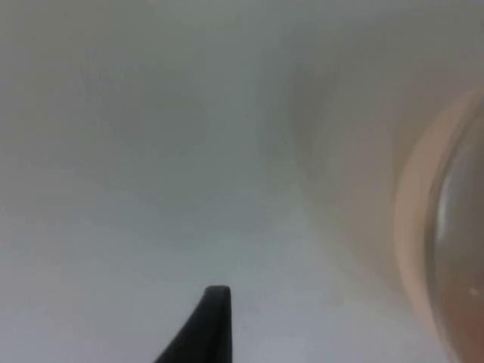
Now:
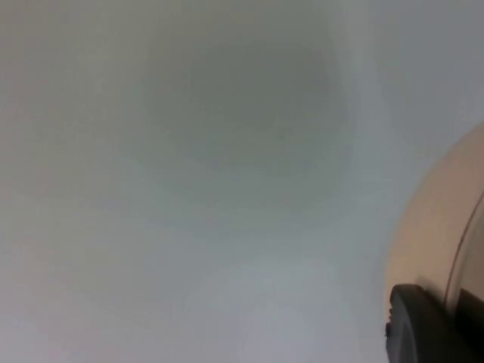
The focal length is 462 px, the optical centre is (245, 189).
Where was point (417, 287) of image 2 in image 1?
on the gripper
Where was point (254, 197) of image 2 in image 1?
out of view
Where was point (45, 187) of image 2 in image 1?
out of view
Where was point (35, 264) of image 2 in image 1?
out of view
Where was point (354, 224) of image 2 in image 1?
out of view
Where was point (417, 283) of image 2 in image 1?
moved
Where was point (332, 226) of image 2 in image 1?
out of view
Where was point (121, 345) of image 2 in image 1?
out of view
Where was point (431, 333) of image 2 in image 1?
on the gripper
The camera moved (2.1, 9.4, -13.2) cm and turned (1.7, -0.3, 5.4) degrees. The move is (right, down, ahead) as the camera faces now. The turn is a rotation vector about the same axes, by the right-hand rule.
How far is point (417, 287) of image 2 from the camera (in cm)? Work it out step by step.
Same point in image 1: it moves with the camera, so can't triangulate
Estimated depth ~ 11.4 cm
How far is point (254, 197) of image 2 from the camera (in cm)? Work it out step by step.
Same point in image 1: out of view, so can't triangulate
Estimated depth ~ 34.0 cm
